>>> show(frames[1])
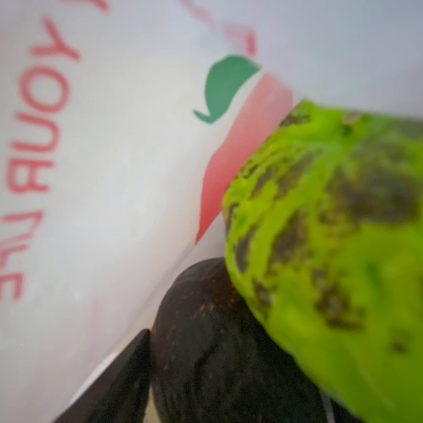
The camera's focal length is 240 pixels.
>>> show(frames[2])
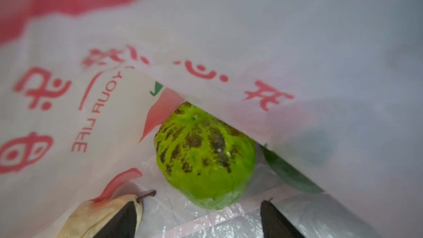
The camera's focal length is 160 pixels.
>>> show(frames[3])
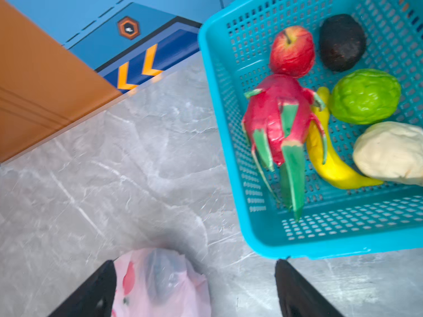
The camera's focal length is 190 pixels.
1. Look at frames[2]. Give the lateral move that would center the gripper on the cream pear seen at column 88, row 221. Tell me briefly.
0.093 m left, roughly.
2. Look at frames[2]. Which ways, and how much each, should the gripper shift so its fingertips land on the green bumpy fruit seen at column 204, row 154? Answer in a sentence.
That's 0.004 m right, 0.036 m up and 0.003 m forward.
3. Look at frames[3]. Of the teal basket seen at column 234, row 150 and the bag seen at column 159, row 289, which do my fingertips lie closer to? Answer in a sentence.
My pick is the teal basket.
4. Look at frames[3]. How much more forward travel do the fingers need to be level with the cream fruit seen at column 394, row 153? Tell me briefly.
0.131 m from the fingertips.
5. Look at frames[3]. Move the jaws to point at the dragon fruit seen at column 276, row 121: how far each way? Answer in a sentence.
Correction is 0.108 m right and 0.021 m up.
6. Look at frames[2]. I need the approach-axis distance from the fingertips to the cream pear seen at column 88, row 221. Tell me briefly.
About 0.023 m.
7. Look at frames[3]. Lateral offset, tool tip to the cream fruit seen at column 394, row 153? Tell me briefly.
About 0.229 m right, I think.
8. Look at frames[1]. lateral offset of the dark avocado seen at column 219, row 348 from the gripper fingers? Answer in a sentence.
It's 0.004 m left.
